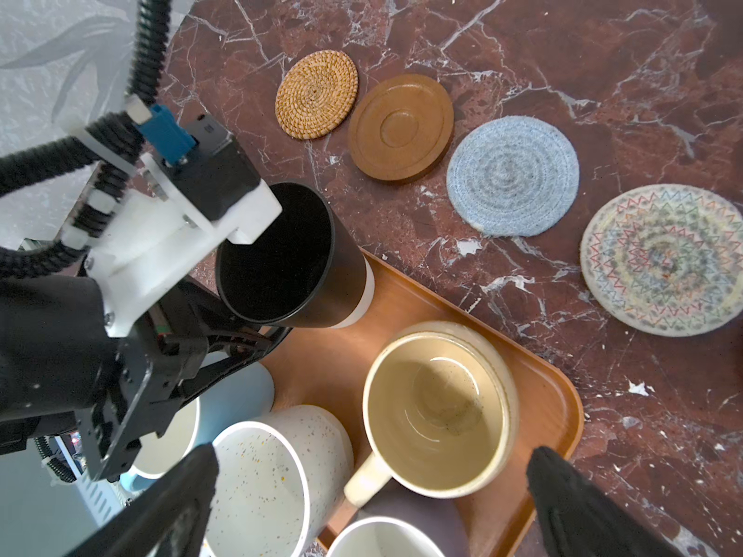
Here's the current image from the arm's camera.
Any idea how wide the brown coaster seen at 402,119 is?
Options: 177 mm | 64 mm | 106 mm
106 mm
Which is nearer to us in this shot, the blue-grey coaster seen at 514,171 or the brown coaster seen at 402,119?
Options: the blue-grey coaster | the brown coaster
the blue-grey coaster
Check which of the cream-yellow cup and the tray is farther from the camera.
Options: the tray | the cream-yellow cup
the tray
